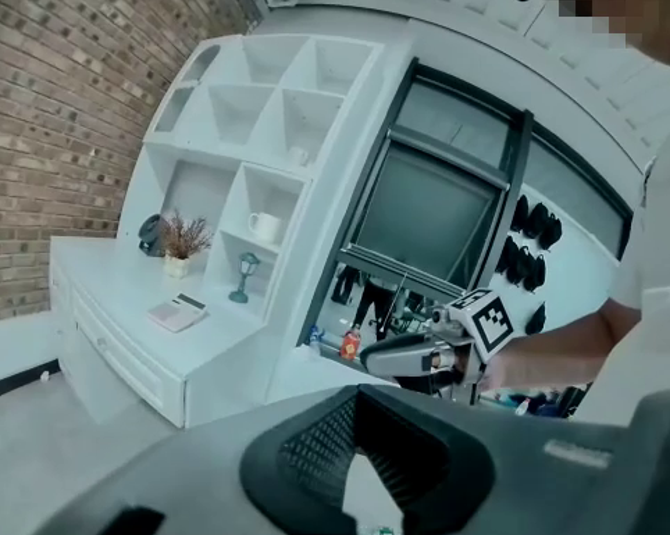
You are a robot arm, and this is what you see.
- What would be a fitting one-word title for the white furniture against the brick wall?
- Shelving
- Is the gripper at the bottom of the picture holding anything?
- No clearly recognizable object is being held, though a pale, pointed shape is visible at the gripper's dark opening.
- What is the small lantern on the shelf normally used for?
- A lantern like that is normally used to give light or as decoration.
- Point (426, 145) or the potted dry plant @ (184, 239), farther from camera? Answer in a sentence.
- Seen from the camera, of point (426, 145) and the potted dry plant @ (184, 239) the further one is point (426, 145).
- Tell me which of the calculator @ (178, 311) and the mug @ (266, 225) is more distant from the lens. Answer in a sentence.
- Depth comparison of the calculator @ (178, 311) and the mug @ (266, 225): the farther is the mug.
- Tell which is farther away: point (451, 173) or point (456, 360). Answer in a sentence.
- Of point (451, 173) and point (456, 360), the one with the larger depth is point (451, 173).
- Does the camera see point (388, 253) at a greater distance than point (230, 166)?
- yes
